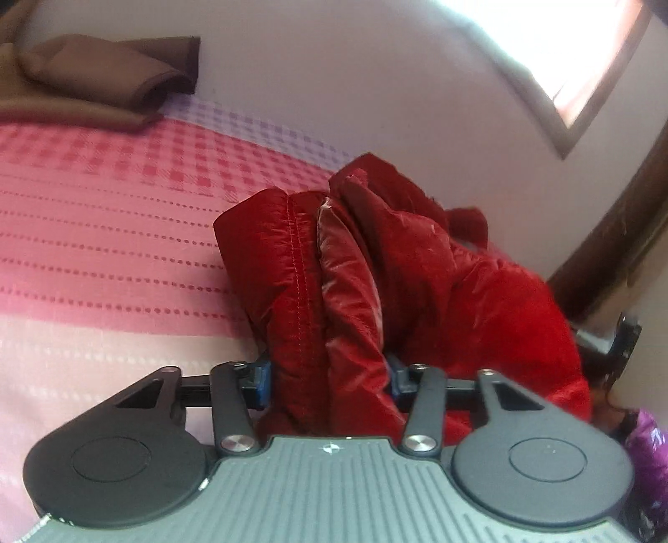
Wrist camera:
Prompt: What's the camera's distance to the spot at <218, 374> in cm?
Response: 9.2

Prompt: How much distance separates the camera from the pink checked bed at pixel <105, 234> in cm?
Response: 16.7

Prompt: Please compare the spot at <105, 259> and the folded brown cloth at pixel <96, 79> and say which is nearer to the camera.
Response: spot at <105, 259>

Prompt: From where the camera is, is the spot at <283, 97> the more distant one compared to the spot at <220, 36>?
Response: Yes.

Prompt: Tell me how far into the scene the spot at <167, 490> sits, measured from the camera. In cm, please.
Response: 4.0

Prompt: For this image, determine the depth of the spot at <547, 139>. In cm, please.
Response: 57.8

